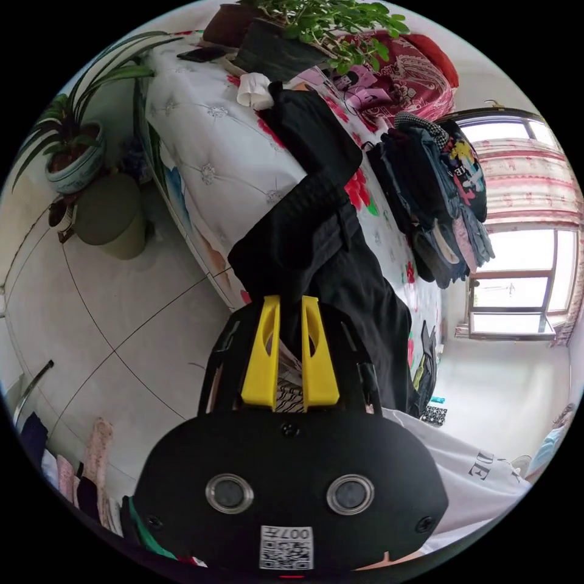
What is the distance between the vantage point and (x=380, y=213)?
0.465 meters

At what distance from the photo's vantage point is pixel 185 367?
0.770 m

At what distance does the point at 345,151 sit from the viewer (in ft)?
1.027

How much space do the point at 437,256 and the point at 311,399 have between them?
0.916m

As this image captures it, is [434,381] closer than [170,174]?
No

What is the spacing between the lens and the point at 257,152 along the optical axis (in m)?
0.198

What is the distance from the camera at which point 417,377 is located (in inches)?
30.72

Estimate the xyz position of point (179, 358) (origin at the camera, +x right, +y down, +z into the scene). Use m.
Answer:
(-0.609, 0.322, 0.756)

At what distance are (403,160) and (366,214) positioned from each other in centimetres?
28.5

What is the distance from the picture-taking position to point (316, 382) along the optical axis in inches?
2.63

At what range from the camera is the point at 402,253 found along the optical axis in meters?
0.589

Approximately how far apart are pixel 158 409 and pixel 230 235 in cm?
105.0

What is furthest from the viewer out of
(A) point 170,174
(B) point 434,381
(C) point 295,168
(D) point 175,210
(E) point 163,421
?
(B) point 434,381

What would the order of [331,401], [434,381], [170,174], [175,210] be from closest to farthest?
[331,401] → [170,174] → [175,210] → [434,381]

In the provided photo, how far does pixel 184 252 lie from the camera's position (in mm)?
781

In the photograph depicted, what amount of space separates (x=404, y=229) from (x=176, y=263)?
3.545 ft

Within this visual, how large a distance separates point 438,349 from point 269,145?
271.8 cm

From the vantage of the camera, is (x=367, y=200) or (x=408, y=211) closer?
(x=367, y=200)

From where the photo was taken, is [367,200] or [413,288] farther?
[413,288]

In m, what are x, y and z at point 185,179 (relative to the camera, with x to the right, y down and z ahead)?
(-0.194, -0.209, 0.225)

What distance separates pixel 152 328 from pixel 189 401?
17.96 inches

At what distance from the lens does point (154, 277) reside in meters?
0.695

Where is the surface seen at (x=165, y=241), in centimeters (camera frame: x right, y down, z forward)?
(-67.4, -29.3, 71.8)
